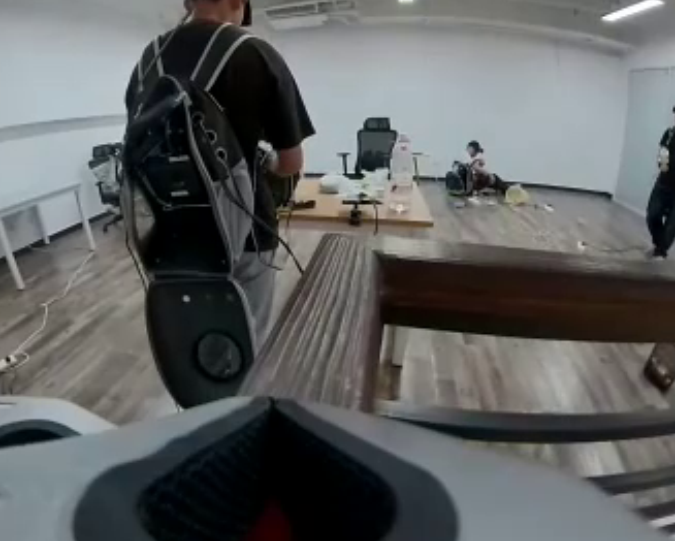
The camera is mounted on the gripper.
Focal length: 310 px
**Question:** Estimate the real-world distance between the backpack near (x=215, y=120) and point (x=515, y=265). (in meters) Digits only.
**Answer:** 0.619

